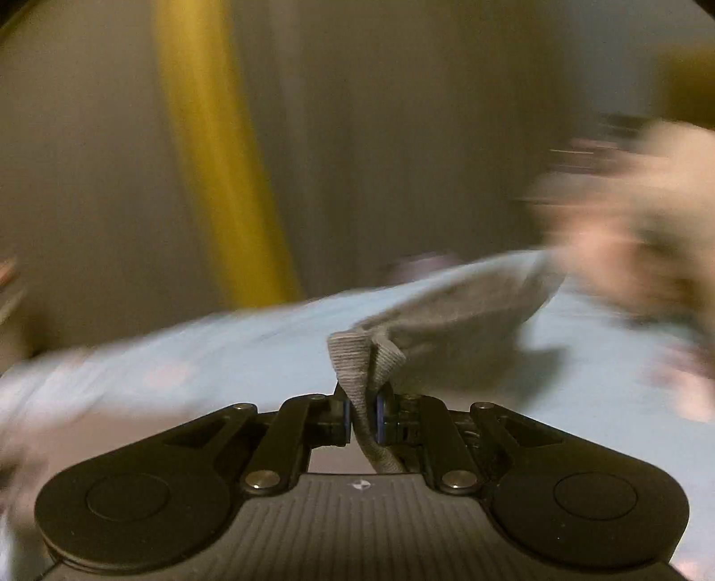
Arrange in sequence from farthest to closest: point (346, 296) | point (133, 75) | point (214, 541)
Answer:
point (133, 75) > point (346, 296) > point (214, 541)

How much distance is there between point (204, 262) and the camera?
1239 millimetres

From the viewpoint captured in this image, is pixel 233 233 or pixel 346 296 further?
pixel 233 233

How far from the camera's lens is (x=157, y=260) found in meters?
1.222

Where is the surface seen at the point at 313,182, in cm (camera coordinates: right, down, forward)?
(-18.2, -45.3, 119.1)

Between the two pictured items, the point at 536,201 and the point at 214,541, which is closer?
the point at 214,541

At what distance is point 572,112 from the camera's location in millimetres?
1090

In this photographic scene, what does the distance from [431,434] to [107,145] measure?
1.608m

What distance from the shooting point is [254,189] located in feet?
3.808

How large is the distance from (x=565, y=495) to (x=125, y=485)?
83mm

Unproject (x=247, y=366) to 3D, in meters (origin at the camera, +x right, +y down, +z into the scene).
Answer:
(-0.166, 0.094, 0.456)

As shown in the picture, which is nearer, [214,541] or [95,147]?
[214,541]

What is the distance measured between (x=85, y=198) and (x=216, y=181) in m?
0.718

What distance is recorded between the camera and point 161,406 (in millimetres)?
337

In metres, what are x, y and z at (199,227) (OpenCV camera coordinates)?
(-0.641, -0.295, 1.185)

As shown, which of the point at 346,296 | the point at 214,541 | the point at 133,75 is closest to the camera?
the point at 214,541

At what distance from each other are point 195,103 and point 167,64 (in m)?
0.252

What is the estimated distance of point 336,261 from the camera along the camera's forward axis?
4.319ft

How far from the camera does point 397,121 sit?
111.8cm

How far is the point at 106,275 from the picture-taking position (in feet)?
4.003

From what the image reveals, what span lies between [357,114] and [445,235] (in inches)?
23.29

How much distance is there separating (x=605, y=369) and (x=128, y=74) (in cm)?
171.9

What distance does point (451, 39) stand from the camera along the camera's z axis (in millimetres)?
984
